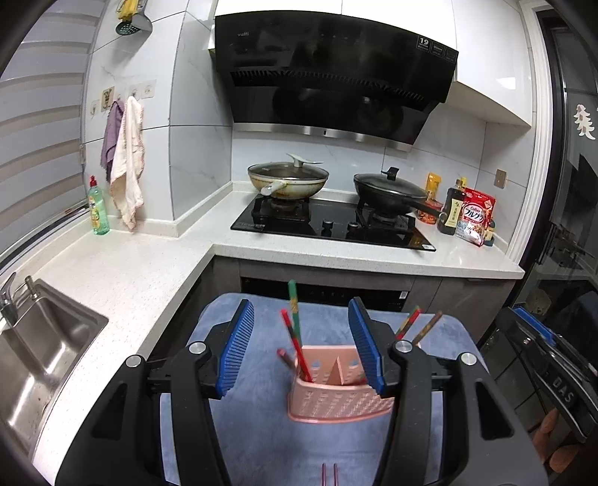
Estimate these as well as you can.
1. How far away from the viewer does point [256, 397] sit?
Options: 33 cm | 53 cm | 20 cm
33 cm
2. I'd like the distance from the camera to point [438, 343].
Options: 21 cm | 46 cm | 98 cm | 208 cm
46 cm
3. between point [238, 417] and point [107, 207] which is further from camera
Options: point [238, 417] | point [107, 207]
point [107, 207]
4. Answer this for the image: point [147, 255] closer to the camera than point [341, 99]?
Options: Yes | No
Yes
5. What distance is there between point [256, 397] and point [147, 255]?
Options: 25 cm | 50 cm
50 cm
